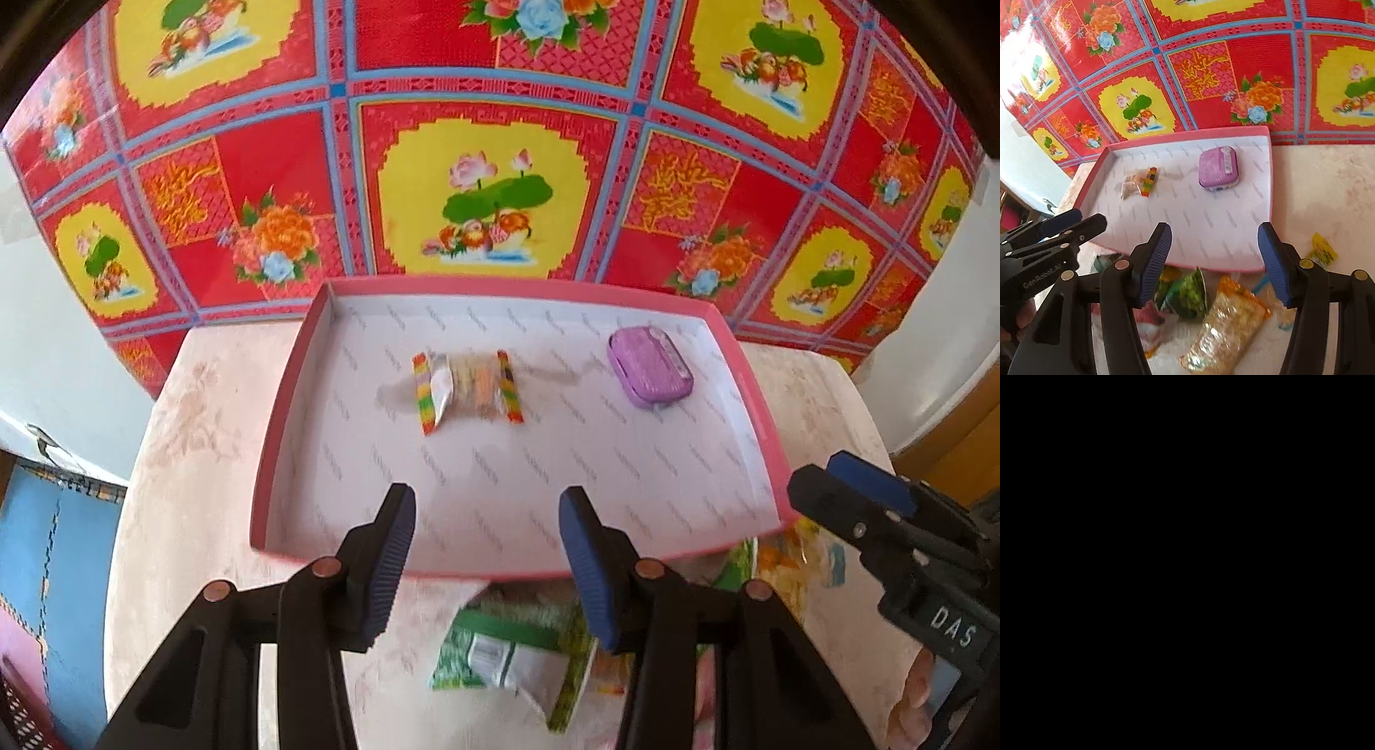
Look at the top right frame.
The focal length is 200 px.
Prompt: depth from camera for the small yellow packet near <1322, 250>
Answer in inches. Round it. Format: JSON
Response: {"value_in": 6}

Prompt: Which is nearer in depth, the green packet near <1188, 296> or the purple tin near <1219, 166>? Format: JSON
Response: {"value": "green packet"}

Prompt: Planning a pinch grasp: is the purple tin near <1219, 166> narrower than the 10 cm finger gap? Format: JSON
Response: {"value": true}

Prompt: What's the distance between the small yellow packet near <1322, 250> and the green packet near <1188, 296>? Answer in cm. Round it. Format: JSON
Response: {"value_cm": 12}

